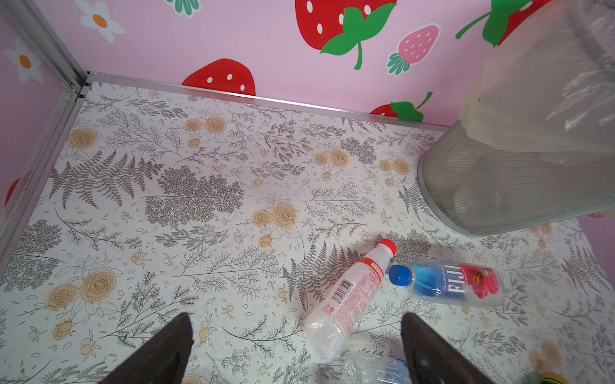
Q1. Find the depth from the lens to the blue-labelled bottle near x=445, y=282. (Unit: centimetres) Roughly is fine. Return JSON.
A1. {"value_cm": 32}

